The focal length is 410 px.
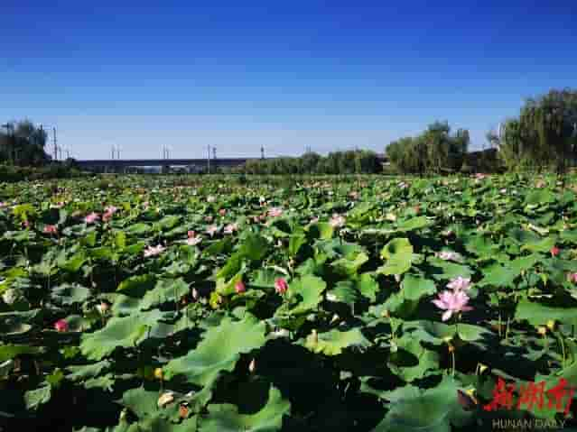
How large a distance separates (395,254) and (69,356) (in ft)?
5.22

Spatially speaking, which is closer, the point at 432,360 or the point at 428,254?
the point at 432,360

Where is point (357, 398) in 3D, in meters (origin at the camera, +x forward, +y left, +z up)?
(1.23, -0.21, -0.55)

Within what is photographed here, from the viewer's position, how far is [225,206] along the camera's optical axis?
5360 mm

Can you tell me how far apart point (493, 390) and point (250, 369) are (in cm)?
67

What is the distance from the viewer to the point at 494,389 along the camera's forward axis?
1.08 meters

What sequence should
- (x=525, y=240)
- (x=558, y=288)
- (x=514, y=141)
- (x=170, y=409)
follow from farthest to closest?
(x=514, y=141)
(x=525, y=240)
(x=558, y=288)
(x=170, y=409)

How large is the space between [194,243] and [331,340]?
148cm

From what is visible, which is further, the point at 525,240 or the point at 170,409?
the point at 525,240

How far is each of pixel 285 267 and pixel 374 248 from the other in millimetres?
811

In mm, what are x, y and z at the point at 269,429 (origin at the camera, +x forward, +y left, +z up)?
(907, 42, -474)

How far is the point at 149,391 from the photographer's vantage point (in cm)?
127

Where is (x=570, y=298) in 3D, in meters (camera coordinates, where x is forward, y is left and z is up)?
(1.42, -0.98, -0.29)

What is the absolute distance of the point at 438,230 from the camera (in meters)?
3.33

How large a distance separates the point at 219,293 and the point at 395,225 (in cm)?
171

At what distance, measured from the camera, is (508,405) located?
3.23ft

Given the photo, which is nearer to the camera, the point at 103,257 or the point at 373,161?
the point at 103,257

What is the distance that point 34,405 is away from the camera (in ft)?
3.98

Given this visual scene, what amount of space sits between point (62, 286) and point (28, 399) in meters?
1.09

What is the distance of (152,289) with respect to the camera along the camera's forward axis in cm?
192

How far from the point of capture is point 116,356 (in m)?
1.51

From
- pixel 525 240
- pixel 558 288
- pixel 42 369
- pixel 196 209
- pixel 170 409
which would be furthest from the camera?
pixel 196 209

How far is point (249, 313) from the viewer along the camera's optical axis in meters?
1.57
